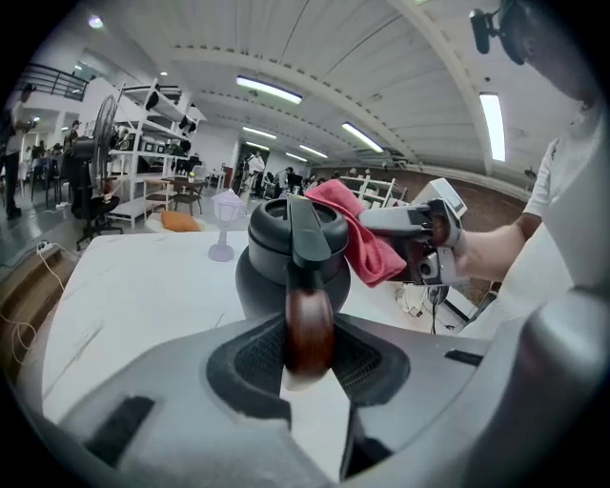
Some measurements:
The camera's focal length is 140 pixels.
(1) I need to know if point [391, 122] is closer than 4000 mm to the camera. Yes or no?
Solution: Yes.
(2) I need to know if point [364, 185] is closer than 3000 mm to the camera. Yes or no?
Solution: No.
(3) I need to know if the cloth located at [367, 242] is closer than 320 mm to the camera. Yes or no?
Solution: Yes.
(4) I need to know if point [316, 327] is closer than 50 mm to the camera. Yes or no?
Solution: No.
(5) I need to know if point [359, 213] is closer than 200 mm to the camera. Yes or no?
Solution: Yes.
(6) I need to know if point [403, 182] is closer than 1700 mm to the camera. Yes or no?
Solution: No.
